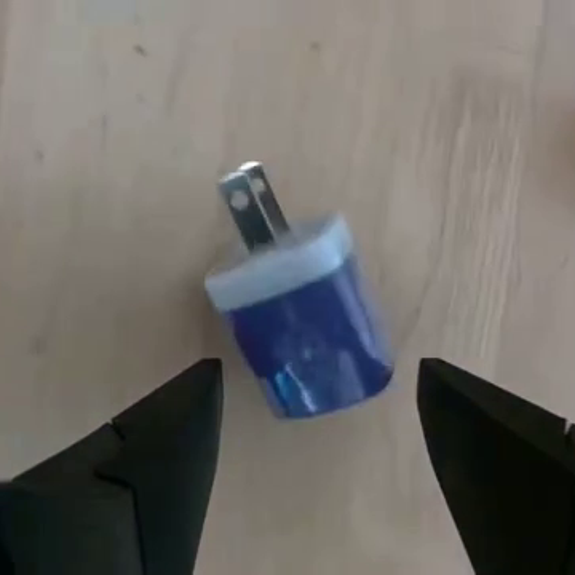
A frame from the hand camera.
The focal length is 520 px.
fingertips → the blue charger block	0.9 inches
